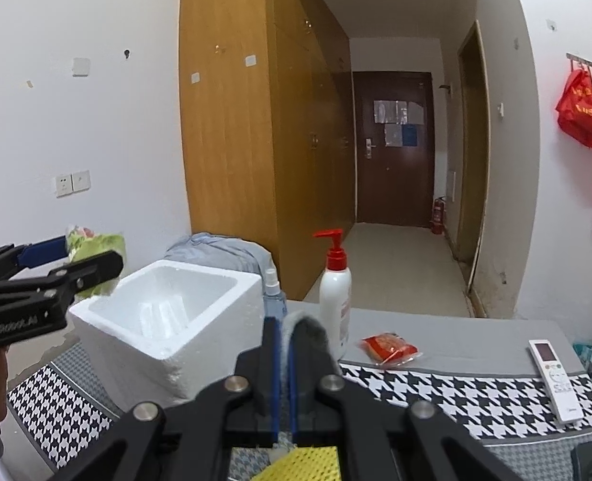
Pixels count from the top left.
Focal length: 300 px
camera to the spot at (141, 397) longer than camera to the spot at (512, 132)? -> No
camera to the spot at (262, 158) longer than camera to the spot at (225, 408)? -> Yes
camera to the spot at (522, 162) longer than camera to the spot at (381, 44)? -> No
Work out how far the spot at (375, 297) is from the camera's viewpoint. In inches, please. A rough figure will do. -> Around 81 inches
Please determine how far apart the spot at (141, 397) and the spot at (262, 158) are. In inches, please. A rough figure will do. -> Around 52 inches
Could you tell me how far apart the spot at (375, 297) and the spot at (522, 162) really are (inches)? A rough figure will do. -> Around 54 inches
